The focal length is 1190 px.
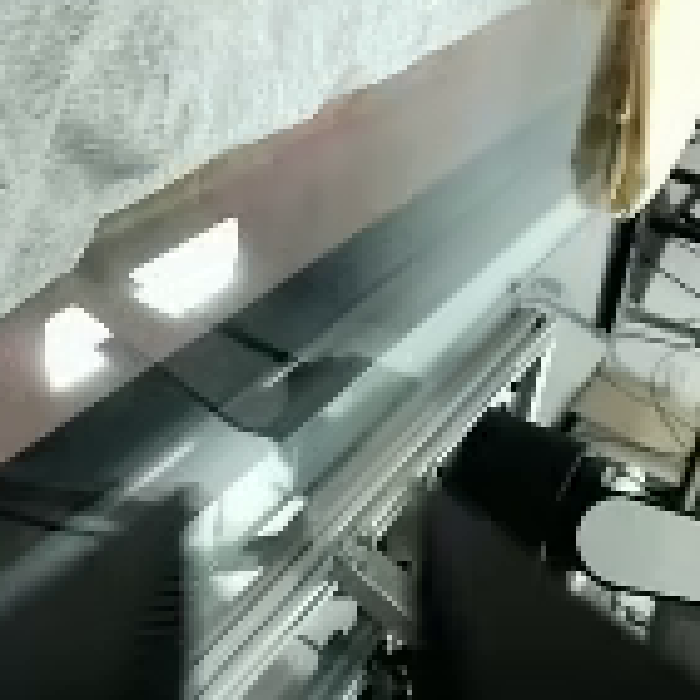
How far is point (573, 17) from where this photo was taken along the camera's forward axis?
759mm

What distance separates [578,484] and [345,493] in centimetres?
17.3

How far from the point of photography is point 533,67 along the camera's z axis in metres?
0.730

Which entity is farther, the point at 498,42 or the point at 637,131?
the point at 637,131

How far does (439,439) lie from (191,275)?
1.043 feet

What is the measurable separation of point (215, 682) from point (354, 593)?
100mm

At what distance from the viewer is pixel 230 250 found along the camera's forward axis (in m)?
0.480

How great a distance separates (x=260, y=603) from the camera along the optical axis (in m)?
0.593

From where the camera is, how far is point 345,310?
23.92 inches

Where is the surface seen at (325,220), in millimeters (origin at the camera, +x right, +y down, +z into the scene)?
(-11, -60, 549)

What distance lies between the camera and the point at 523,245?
841 millimetres

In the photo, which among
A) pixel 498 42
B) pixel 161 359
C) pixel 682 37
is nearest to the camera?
pixel 161 359

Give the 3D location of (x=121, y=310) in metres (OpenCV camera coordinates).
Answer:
(-0.082, -0.014, 0.426)

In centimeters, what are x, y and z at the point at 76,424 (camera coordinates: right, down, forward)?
(-9.8, 2.7, 42.5)

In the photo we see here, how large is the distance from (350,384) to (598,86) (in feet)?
1.231

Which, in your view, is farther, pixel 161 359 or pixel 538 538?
pixel 538 538

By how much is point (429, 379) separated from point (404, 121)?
0.204 m

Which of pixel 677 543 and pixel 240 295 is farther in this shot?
pixel 677 543

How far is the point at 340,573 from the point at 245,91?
12.77 inches

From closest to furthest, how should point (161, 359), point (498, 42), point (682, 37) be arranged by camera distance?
point (161, 359)
point (498, 42)
point (682, 37)

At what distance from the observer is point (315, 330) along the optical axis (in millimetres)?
584

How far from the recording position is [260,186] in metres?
0.483

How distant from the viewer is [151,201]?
41.8cm
